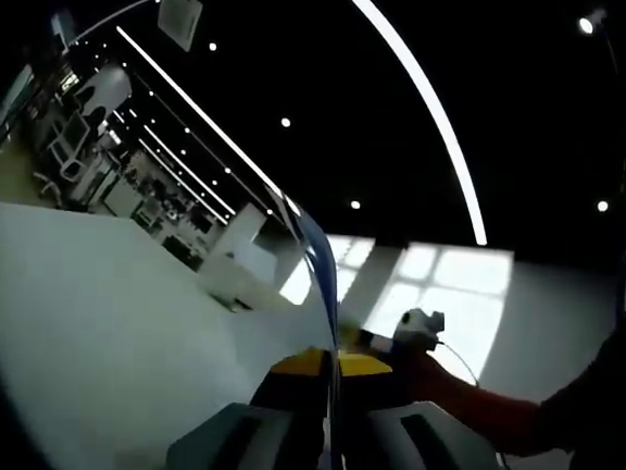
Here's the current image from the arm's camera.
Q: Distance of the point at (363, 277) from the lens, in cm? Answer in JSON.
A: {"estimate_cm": 363.7}
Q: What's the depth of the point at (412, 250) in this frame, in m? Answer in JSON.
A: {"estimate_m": 3.358}
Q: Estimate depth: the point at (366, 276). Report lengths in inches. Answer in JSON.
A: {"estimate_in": 142.2}
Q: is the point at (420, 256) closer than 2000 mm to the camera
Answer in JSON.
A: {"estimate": false}
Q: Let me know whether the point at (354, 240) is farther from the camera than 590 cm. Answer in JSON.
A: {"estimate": false}
